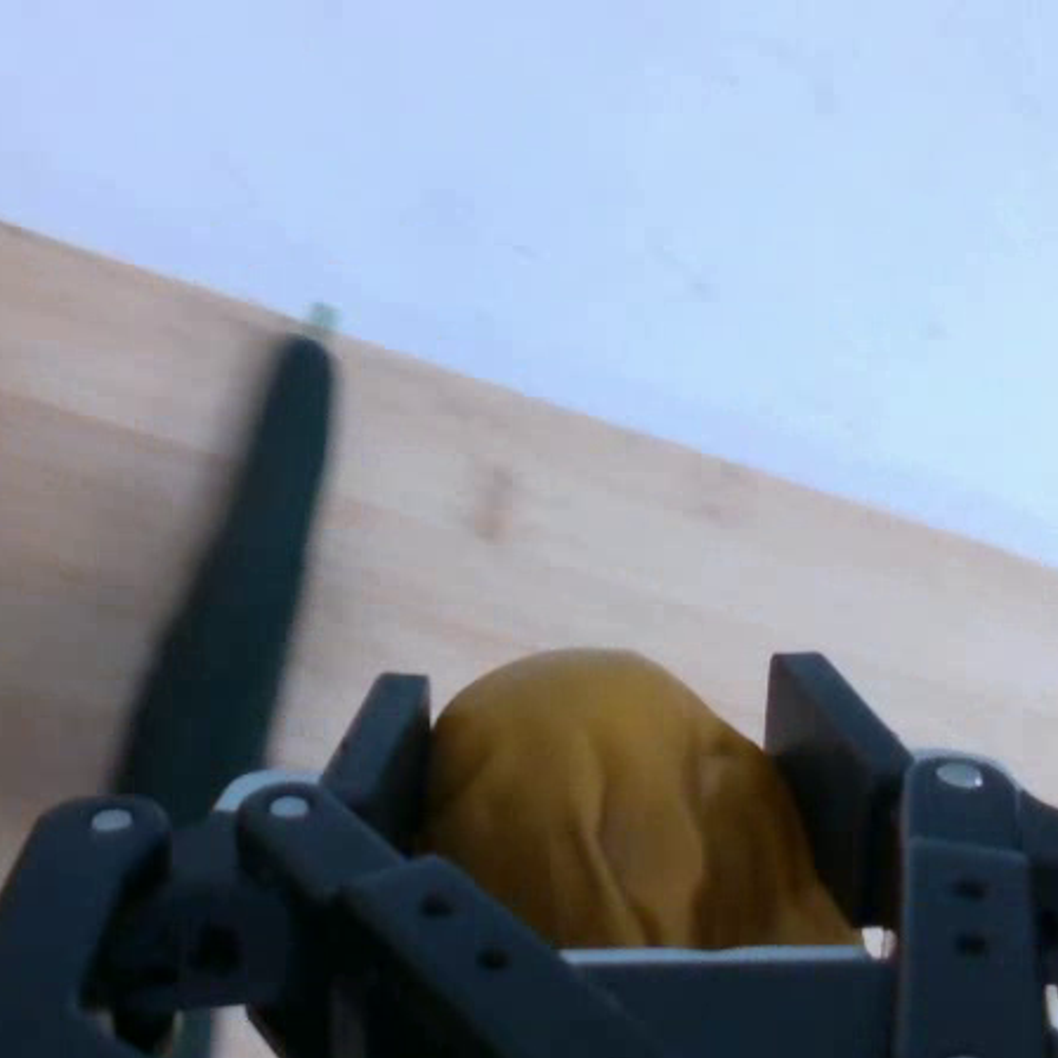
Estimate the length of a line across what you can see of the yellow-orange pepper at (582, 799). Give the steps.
Physical size ≈ 4.4 cm
Edge pixels: (428, 799), (792, 799)
Size in the image = 792 − 428 = 364 px
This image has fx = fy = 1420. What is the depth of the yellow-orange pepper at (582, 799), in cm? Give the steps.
Distance from the camera = focal length × physical size / size in the image = 1420 × 4.4 / 364 = 17.2 cm
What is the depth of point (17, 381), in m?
0.371
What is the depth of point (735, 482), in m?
0.409
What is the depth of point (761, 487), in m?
0.410
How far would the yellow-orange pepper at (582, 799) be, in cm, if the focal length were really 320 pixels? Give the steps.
Distance from the camera = focal length × physical size / size in the image = 320 × 4.4 / 364 = 3.9 cm
